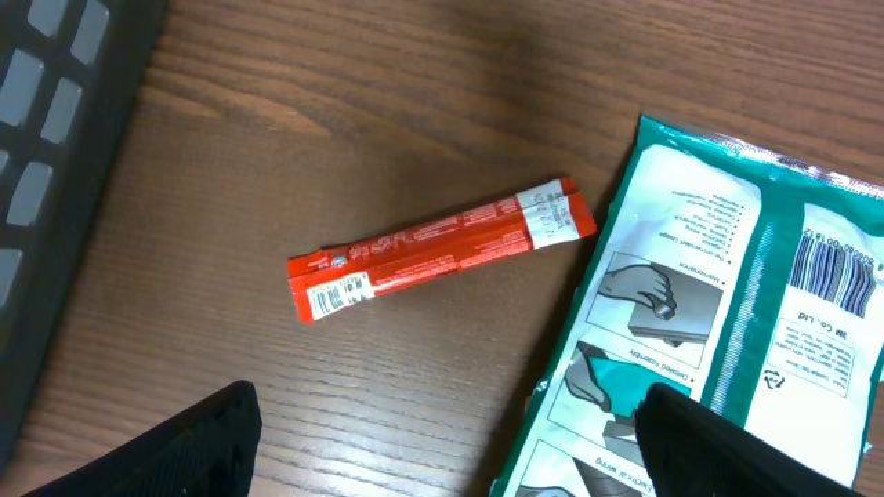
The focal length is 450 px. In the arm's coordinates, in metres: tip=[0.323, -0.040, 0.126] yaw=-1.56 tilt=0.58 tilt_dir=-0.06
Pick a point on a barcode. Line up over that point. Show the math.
Barcode: pixel (833, 269)
Where the gripper would land: (429, 346)
Gap right in the image ≈ 0.183 m
Gap up in the image ≈ 0.039 m
Image right, in the arm's axes = (cos(yaw), sin(yaw)) = (cos(-1.56), sin(-1.56)) = (0.011, -1.000)
Image up, in the arm's axes = (-sin(yaw), cos(yaw)) = (1.000, 0.011)
Move = gap right × image right + gap up × image up = 0.183 × (0.011, -1.000) + 0.039 × (1.000, 0.011) = (0.041, -0.183) m
Goal = tip + move = (0.323, -0.040) + (0.041, -0.183) = (0.364, -0.223) m
Length of the move = √(0.041² + (-0.183)²) = 0.188 m
Lined up to begin with (within 0.02 m)? 0.188 ≥ 0.02, so no
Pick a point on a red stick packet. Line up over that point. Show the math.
Red stick packet: pixel (341, 275)
Where the gripper would land: (429, 346)
Gap right in the image ≈ -0.045 m
Gap up in the image ≈ 0.034 m
Image right, in the arm's axes = (cos(yaw), sin(yaw)) = (cos(-1.56), sin(-1.56)) = (0.011, -1.000)
Image up, in the arm's axes = (-sin(yaw), cos(yaw)) = (1.000, 0.011)
Move = gap right × image right + gap up × image up = -0.045 × (0.011, -1.000) + 0.034 × (1.000, 0.011) = (0.034, 0.045) m
Goal = tip + move = (0.323, -0.040) + (0.034, 0.045) = (0.357, 0.005) m
Length of the move = √(0.034² + 0.045²) = 0.056 m
Lined up to begin with (within 0.02 m)? 0.056 ≥ 0.02, so no
